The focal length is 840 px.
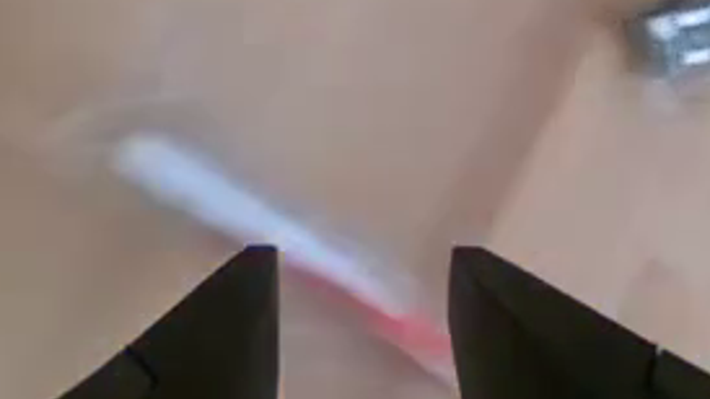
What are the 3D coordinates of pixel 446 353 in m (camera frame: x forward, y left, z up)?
(0.181, -0.019, -0.032)

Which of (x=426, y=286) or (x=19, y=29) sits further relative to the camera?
(x=426, y=286)

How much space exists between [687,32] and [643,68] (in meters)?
0.012

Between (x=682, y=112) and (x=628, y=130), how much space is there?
0.060 ft

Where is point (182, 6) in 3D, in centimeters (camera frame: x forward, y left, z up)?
(14.1, 3.0, 3.3)

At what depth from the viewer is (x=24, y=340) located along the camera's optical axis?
13.7cm

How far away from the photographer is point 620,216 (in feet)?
0.660

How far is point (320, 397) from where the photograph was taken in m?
0.168

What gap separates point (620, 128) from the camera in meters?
0.197

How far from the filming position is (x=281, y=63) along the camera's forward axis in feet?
0.498

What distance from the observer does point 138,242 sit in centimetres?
14.4

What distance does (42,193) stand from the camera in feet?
0.441

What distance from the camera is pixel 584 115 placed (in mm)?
191

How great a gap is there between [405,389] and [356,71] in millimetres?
67

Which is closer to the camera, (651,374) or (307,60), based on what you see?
(651,374)

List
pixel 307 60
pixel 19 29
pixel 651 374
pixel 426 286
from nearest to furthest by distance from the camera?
pixel 651 374, pixel 19 29, pixel 307 60, pixel 426 286

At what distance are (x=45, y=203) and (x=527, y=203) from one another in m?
0.102

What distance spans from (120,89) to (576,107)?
0.102 meters

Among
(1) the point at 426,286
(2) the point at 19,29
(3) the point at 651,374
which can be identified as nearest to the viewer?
(3) the point at 651,374

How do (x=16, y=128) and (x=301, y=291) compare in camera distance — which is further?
(x=301, y=291)

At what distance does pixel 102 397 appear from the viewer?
2.66 inches

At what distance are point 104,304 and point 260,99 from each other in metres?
0.045

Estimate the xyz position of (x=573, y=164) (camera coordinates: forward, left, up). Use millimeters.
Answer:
(191, -48, 8)
